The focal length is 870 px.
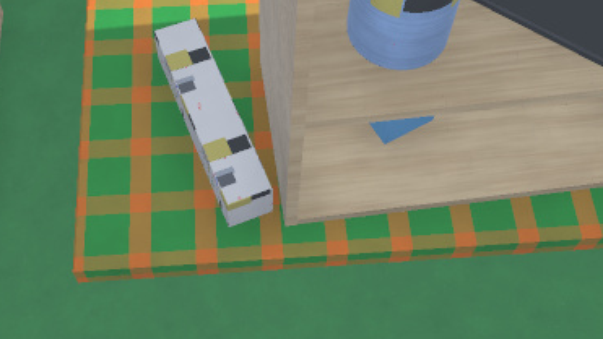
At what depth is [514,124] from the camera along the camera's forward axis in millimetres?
784

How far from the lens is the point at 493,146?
772mm

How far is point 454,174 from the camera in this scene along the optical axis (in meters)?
0.758

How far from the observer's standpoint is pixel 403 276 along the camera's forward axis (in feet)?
5.410

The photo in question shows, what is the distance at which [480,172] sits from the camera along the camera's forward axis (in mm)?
760

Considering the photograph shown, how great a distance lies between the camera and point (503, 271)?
65.40 inches
